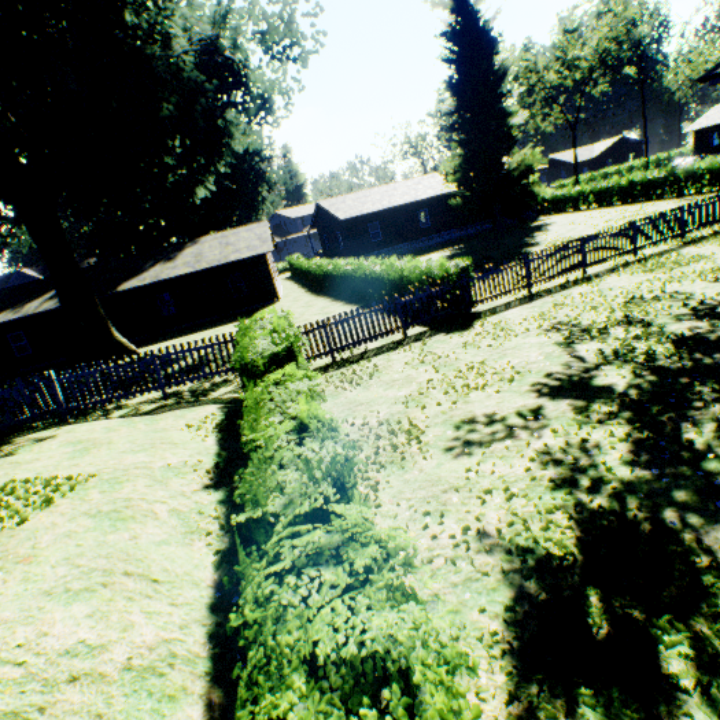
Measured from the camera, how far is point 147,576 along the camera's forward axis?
5152mm

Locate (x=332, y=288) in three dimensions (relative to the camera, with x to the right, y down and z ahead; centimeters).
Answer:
(-184, -477, 2907)

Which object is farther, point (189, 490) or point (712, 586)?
point (189, 490)

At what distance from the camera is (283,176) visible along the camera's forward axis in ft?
179

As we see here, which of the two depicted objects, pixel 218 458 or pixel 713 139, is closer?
pixel 218 458

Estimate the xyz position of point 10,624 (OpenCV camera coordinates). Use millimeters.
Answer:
(-3320, 2506, 4210)

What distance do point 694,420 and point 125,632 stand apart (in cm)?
764

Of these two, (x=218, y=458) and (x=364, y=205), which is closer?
(x=218, y=458)

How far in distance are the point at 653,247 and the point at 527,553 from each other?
57.9ft

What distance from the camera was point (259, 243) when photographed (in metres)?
30.8

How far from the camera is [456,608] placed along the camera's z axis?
14.7 feet

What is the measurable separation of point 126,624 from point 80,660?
46cm

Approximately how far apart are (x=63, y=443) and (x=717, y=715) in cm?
1076

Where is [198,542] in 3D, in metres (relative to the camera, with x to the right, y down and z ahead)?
(-2.20, 2.47, 6.01)

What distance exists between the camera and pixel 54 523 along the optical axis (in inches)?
230

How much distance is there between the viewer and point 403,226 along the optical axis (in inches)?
1577

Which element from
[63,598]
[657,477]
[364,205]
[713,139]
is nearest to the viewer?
[63,598]

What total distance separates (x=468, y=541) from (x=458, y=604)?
0.84m

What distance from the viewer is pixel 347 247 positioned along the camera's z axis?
39630mm

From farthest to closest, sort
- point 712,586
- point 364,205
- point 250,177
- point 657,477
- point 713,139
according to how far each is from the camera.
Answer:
point 713,139, point 250,177, point 364,205, point 657,477, point 712,586

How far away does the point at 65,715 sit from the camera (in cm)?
363

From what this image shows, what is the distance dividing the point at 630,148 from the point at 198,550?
93340mm

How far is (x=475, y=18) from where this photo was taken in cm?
3288
